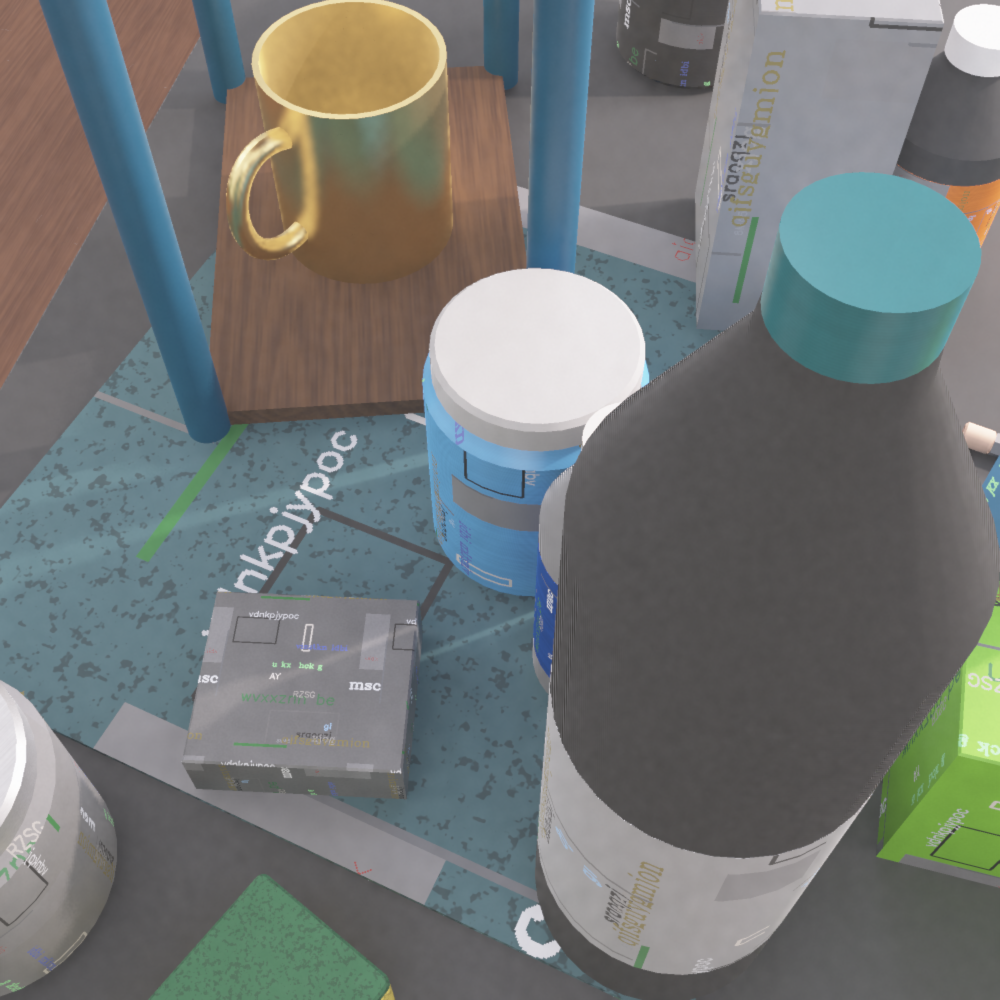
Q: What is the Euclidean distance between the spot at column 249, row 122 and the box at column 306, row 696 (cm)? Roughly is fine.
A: 35 centimeters
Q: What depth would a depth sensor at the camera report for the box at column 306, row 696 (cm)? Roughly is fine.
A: 45 centimeters
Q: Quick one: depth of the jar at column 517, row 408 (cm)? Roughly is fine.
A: 42 centimeters
